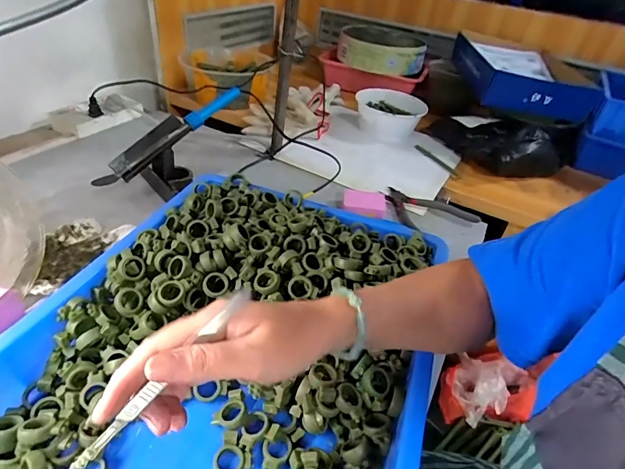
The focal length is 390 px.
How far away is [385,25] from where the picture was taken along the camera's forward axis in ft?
4.396

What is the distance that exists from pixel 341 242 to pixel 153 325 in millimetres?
237

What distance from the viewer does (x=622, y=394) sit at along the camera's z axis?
209 millimetres

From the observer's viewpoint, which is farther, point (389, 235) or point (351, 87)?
point (351, 87)

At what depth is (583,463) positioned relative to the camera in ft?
0.719

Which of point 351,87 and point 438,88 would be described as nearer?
point 438,88

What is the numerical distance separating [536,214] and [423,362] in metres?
0.535

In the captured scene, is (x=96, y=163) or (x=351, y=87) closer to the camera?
(x=96, y=163)

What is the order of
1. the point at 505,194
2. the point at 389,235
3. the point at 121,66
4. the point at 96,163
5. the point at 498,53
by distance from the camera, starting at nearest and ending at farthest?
the point at 389,235 < the point at 505,194 < the point at 96,163 < the point at 121,66 < the point at 498,53

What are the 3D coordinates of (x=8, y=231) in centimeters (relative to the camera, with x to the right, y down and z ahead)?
(-36.4, -0.4, 46.4)

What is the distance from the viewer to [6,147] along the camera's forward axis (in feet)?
2.688

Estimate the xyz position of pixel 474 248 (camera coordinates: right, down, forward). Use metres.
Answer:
(0.160, 0.014, 0.384)

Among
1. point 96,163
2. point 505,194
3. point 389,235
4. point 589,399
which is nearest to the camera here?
point 589,399

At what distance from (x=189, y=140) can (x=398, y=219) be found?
504 mm

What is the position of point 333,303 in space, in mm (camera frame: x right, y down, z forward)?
(16, 53, 296)

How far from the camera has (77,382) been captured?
379 mm

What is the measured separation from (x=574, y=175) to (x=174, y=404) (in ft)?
3.104

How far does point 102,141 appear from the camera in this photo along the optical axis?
0.881 m

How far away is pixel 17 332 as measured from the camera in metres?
0.361

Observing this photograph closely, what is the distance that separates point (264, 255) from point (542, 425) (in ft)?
1.001

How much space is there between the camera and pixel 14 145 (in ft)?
2.712

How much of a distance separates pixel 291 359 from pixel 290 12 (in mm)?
683

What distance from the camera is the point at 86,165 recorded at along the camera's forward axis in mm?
852
